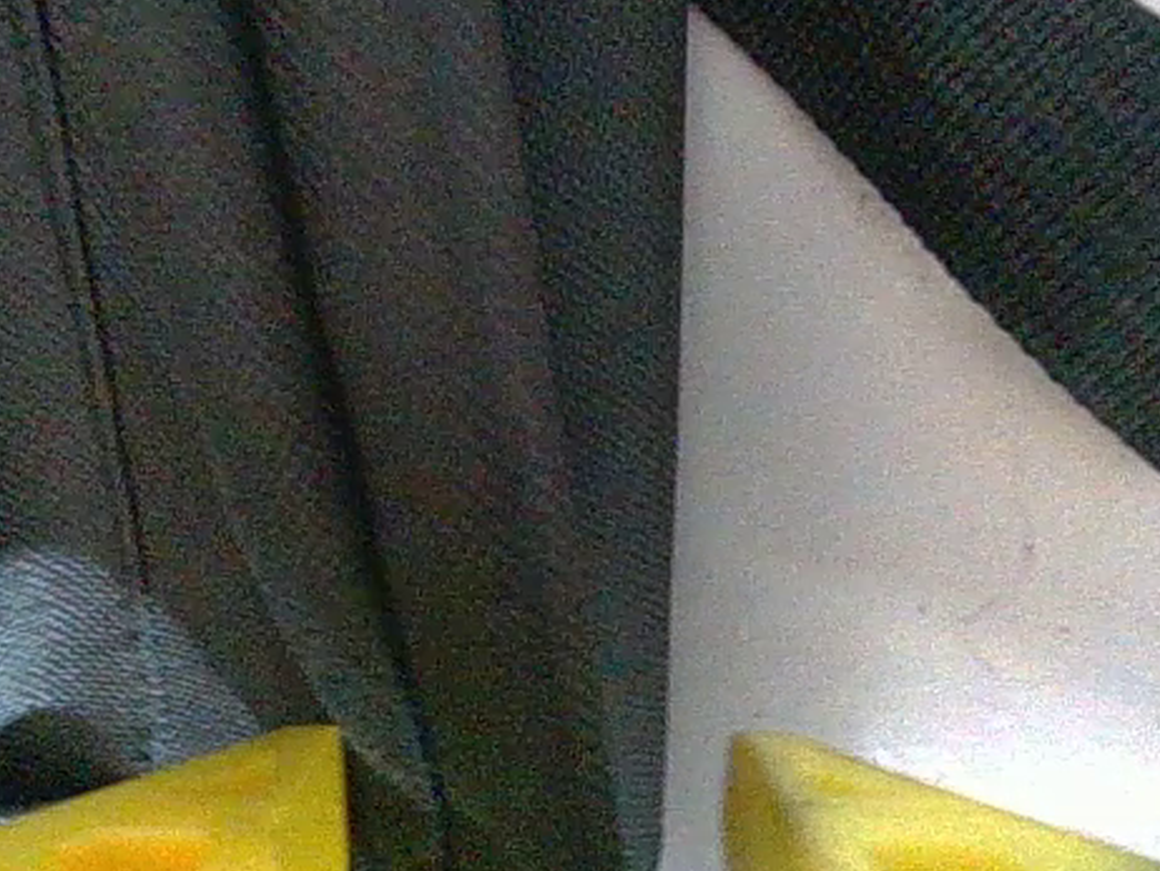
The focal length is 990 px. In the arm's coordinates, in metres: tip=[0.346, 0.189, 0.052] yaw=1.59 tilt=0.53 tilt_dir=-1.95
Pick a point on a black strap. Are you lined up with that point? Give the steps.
Black strap: pixel (1103, 184)
Going straight down, the gripper lands at: (541, 777)
Error right in the image ≈ 0.040 m
Error up in the image ≈ 0.055 m
Image right, in the arm's axes = (cos(yaw), sin(yaw)) = (cos(1.59), sin(1.59)) = (-0.019, 1.000)
Image up, in the arm's axes = (-sin(yaw), cos(yaw)) = (-1.000, -0.019)
Move = error right * image right + error up * image up = 0.040 * (-0.019, 1.000) + 0.055 * (-1.000, -0.019) = (-0.056, 0.039) m
Target = tip + move = (0.346, 0.189) + (-0.056, 0.039) = (0.290, 0.228) m
Distance to move = sqrt((-0.056)^2 + 0.039^2) = 0.068 m
Lined up (within 0.02 m)? 0.068 >= 0.02, so no
